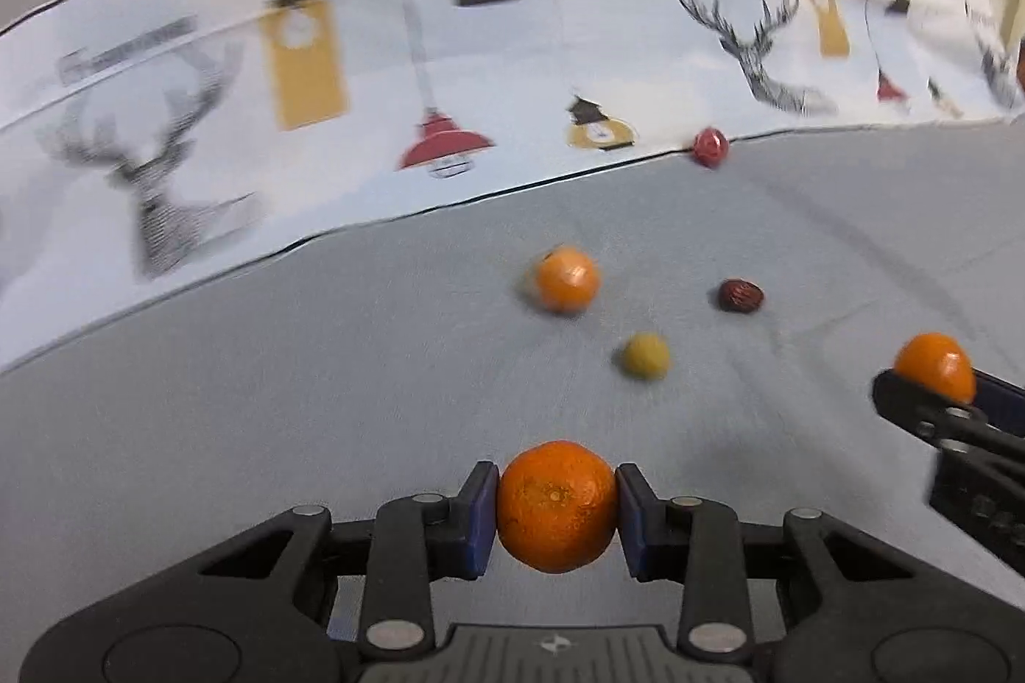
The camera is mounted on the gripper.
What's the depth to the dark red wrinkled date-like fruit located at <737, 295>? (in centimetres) It's 34.3cm away.
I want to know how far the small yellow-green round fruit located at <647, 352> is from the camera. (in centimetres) Roughly 30.6cm.
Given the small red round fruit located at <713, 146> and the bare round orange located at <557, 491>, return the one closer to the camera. The bare round orange sits closer.
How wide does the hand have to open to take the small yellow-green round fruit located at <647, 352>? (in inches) Just about 1.1in.
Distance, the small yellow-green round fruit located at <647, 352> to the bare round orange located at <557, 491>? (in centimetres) roughly 18.9cm
